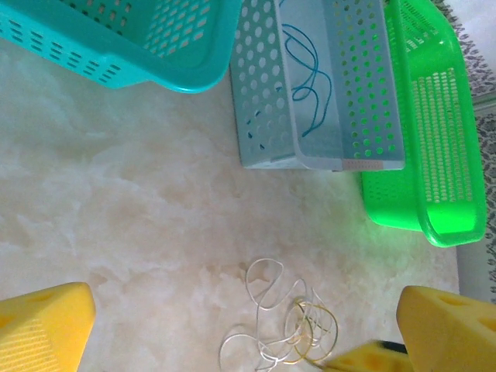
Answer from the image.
### Are the gripper fingertips closer than 8 cm to the teal basket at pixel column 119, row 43?
(A) Yes (B) No
(B) No

